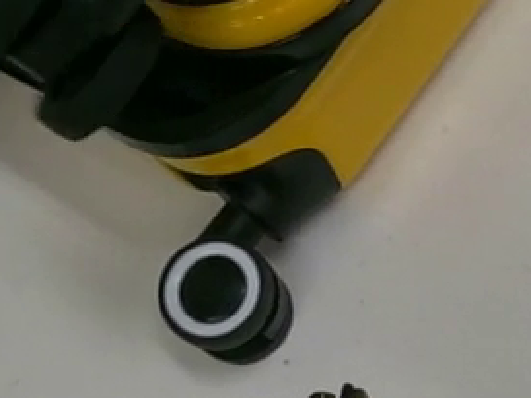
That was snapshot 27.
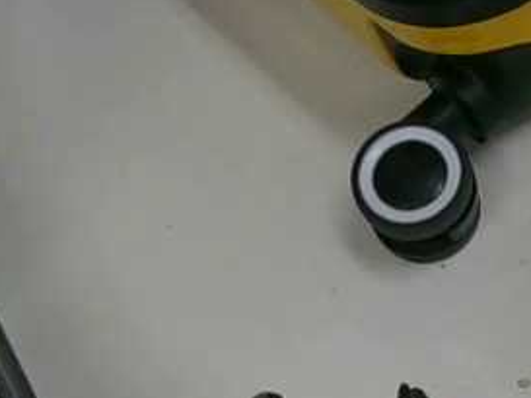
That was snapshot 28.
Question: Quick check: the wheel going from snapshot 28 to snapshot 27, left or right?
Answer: Left

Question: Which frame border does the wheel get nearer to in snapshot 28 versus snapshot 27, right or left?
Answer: Right

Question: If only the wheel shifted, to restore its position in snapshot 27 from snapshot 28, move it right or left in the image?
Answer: Left

